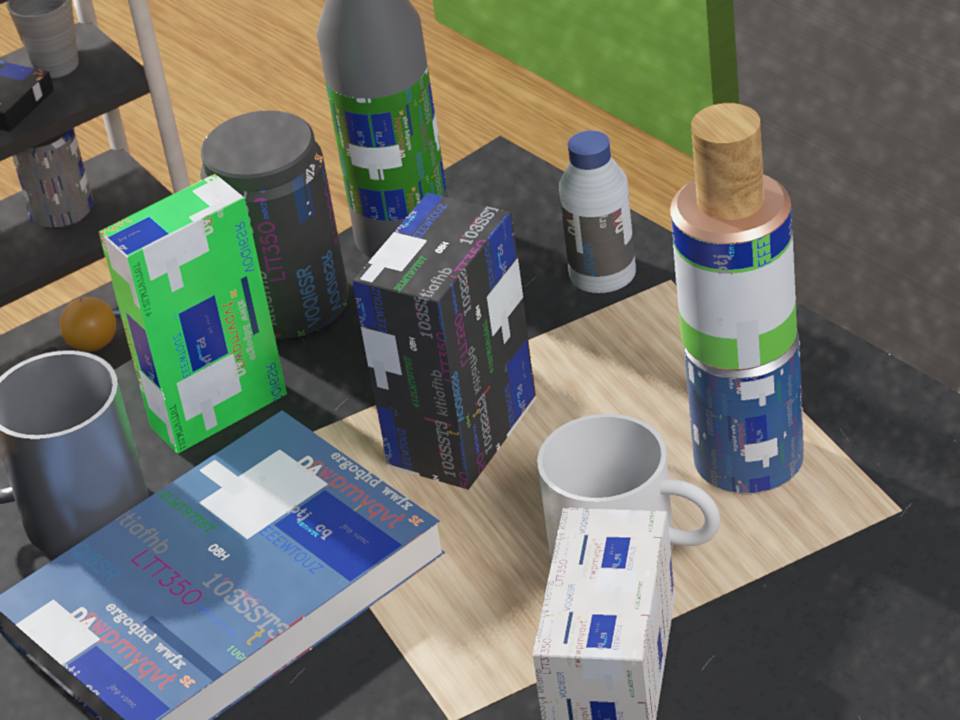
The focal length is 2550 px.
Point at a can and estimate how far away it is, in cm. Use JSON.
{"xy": [747, 423], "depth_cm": 164.1}
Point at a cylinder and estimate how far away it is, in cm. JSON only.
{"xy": [728, 161], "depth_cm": 152.7}
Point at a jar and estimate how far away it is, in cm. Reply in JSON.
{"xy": [284, 215], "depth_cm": 179.2}
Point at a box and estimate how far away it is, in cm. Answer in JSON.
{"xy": [605, 616], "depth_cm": 151.2}
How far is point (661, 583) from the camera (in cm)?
155.7
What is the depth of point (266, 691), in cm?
160.2
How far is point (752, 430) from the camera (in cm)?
164.6
